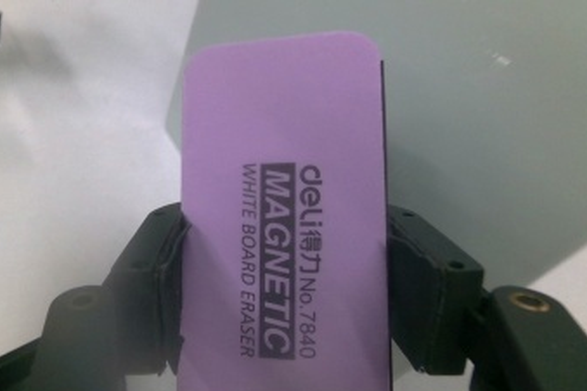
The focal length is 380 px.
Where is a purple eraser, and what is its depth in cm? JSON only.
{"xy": [284, 357], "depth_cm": 7.5}
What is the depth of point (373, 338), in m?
0.073
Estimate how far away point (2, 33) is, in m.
0.351
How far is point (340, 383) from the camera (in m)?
0.073
